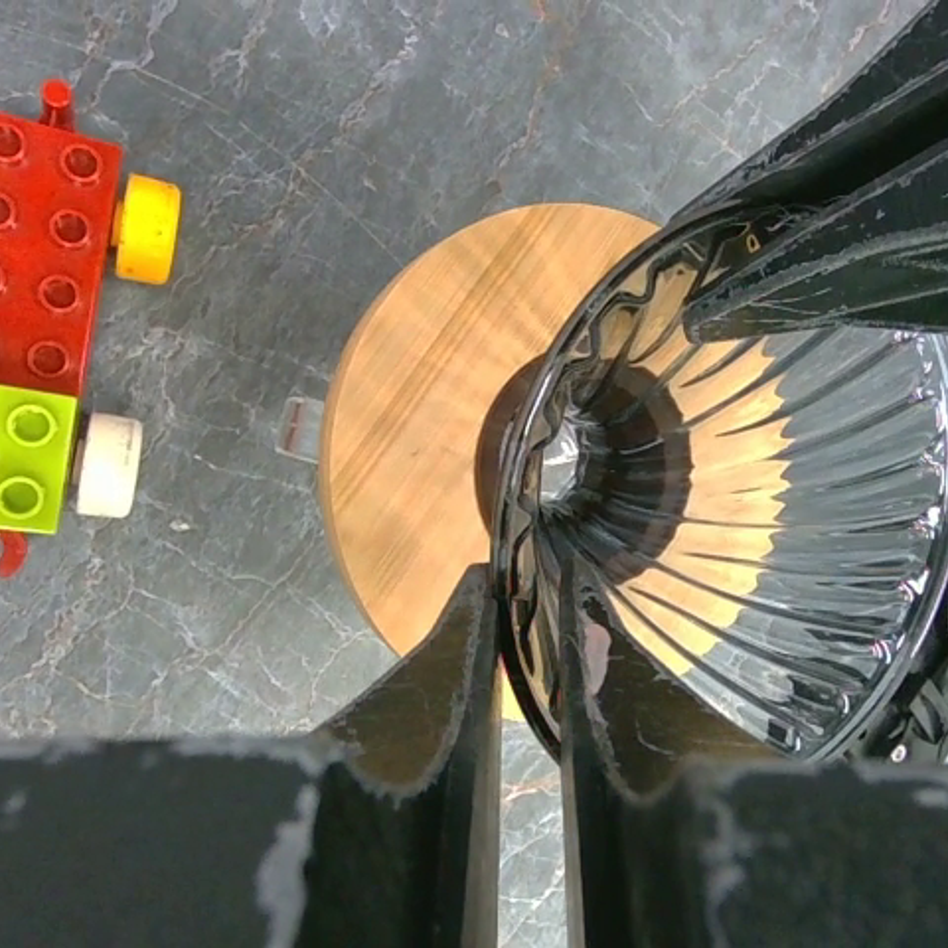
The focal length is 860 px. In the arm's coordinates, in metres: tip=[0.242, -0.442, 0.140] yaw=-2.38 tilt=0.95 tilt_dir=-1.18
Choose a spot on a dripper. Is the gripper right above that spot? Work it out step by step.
Dripper: at (759, 534)
Where the gripper would land: (531, 583)
Error right in the picture ~ 0.066 m
Error up in the picture ~ 0.004 m
Picture right, in the arm's axes = (cos(yaw), sin(yaw)) = (cos(-2.38), sin(-2.38)) = (-0.724, -0.690)
Picture up, in the arm's axes = (-sin(yaw), cos(yaw)) = (0.690, -0.724)
Move = error right * picture right + error up * picture up = 0.066 * (-0.724, -0.690) + 0.004 * (0.690, -0.724) = (-0.045, -0.048) m
Target = tip + move = (0.242, -0.442) + (-0.045, -0.048) = (0.197, -0.490) m
Distance to move = sqrt((-0.045)**2 + (-0.048)**2) = 0.066 m
Lined up (within 0.02 m)? 0.066 >= 0.02, so no
